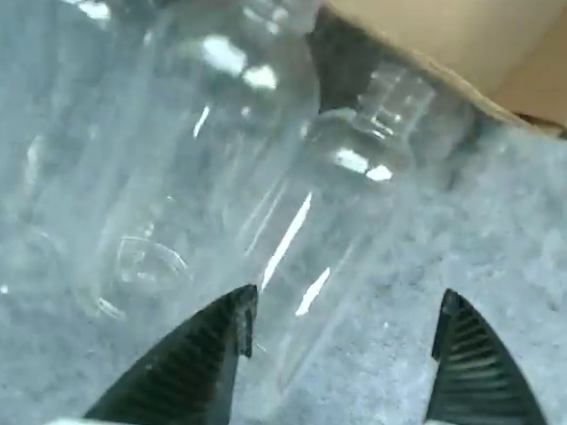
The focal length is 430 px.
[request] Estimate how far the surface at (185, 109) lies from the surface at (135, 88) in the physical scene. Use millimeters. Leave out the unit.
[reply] 16
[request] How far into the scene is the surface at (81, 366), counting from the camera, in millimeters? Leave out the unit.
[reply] 168
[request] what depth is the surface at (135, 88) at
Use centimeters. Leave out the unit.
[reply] 13
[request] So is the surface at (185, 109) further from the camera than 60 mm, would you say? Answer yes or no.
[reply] yes
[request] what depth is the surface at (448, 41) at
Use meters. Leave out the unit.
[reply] 0.12
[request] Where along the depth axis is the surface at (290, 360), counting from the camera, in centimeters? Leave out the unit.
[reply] 16
